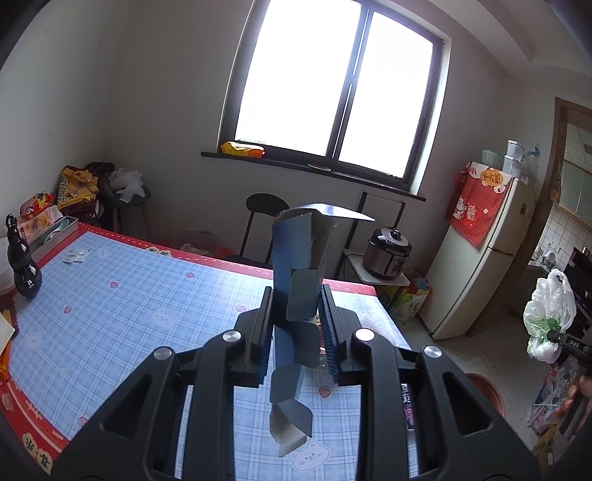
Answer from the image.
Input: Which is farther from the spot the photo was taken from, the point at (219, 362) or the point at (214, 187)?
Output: The point at (214, 187).
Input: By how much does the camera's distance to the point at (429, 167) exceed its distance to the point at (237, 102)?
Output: 26 centimeters.
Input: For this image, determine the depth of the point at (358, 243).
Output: 163 centimeters.
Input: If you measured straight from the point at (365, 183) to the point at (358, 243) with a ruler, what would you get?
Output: 45 centimeters.
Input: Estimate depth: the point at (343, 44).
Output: 109 centimeters.
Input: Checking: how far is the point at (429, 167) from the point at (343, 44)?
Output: 107 centimeters.
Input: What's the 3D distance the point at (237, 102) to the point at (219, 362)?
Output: 144 centimeters.
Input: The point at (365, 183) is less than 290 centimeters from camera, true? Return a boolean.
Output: True
